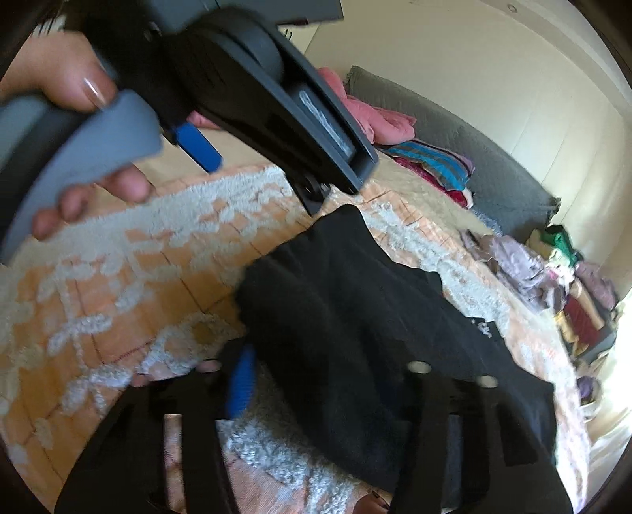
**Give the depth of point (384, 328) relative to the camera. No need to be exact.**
15 centimeters.

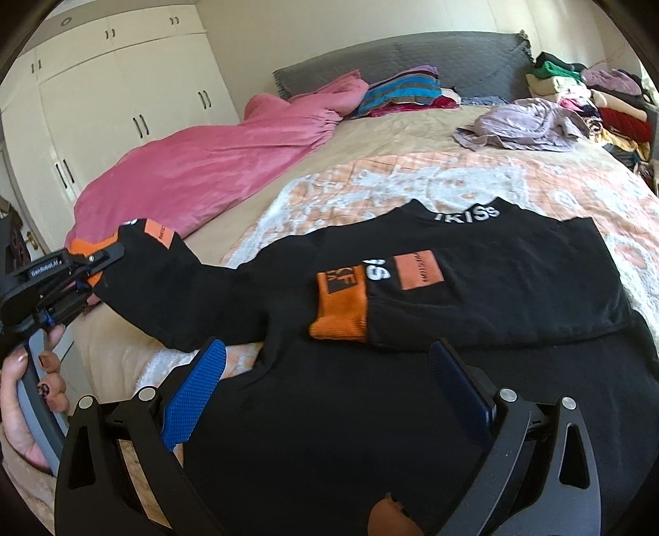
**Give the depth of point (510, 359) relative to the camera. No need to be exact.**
14 centimeters.

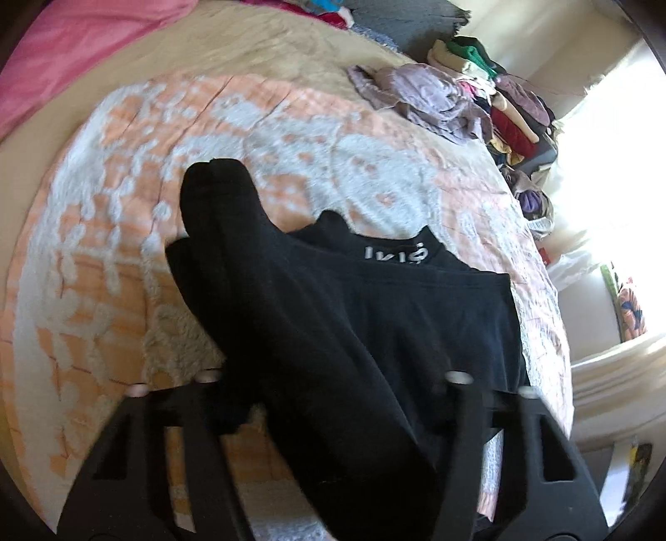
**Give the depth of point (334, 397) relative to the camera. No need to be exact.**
8 centimeters.

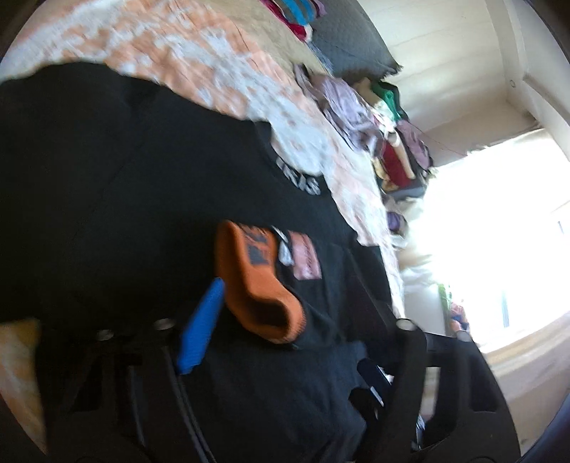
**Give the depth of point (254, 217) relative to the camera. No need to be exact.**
17 centimeters.

